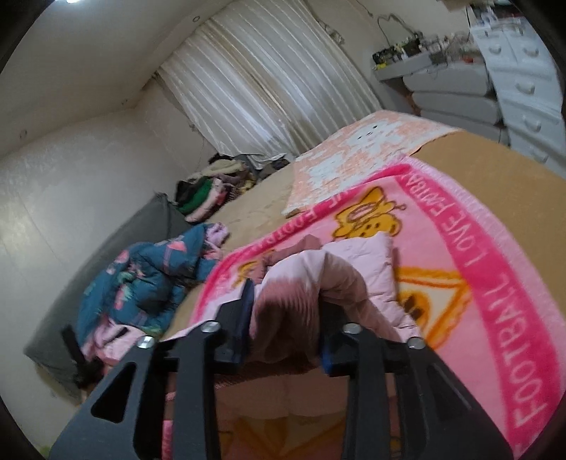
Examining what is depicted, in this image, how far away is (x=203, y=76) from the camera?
2124 millimetres

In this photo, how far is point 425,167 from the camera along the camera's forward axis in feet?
1.610

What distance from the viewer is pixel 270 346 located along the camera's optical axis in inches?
3.21

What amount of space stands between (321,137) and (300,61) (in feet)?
3.421

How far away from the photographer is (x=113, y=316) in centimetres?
78.8

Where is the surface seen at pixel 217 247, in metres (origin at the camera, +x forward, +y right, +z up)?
(1.178, -0.359, -0.083)

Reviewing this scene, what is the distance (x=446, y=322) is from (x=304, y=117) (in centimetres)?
266.2

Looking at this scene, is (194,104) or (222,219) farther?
(194,104)

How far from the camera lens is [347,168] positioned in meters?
0.871

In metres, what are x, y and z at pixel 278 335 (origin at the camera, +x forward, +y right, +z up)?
(0.081, -0.001, -0.042)

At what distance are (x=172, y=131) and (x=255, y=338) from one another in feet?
11.128

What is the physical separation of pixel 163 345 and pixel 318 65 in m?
2.848

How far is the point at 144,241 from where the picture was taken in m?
1.708

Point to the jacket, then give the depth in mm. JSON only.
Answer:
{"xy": [361, 255], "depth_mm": 376}

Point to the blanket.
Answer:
[495, 282]

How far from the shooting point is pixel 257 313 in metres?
0.081

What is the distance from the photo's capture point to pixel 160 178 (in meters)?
2.485

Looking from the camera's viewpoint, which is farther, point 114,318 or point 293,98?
point 293,98

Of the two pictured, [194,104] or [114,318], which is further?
[194,104]
